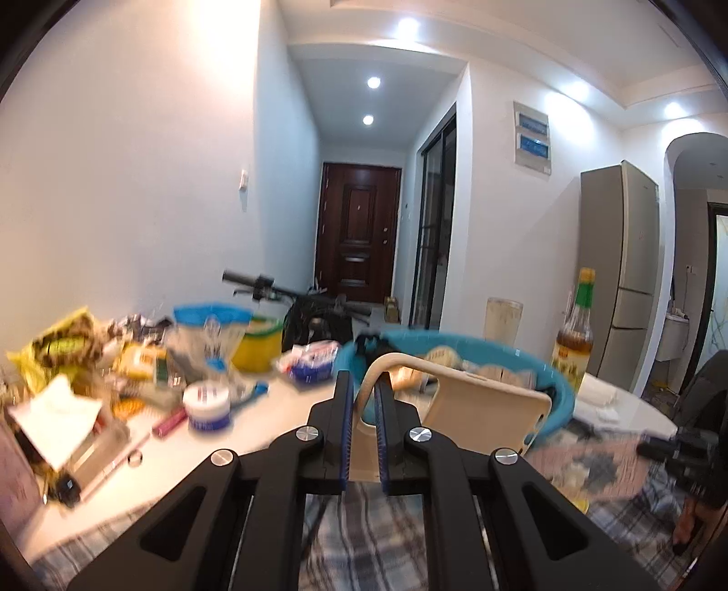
### How far back from the lens is the surface at (x=235, y=246) in metres? A rough figure will do. Leave out the unit.
1.3

### Is the surface at (x=301, y=160) more remote from the camera than the surface at (x=547, y=205)? Answer yes or no.
yes

### Find the real distance, not the image one, between the surface at (x=547, y=205) and the surface at (x=295, y=453). Report lengths in metres. A rough figure will do. Leave out the unit.
2.0

### At what distance from the camera does the surface at (x=521, y=277) appear in metres? A rough figure will do. Leave out the unit.
1.6

### Give the depth of the surface at (x=346, y=533) relative to the camera. Report lengths in metres. A rough figure will do. Leave out the unit.
0.2

### The surface at (x=510, y=279) is how far from the camera in metres? A rough figure will do. Leave out the unit.
1.6

### Tell me how far it is between the surface at (x=521, y=277) and the surface at (x=510, y=279). Report lengths in metres. A rough figure will do. Leave out the unit.
0.1

### Estimate the real-world distance between the surface at (x=346, y=533) and the surface at (x=235, y=246). Report lengths in metres. A rough figure will do. Leave out the unit.
1.3

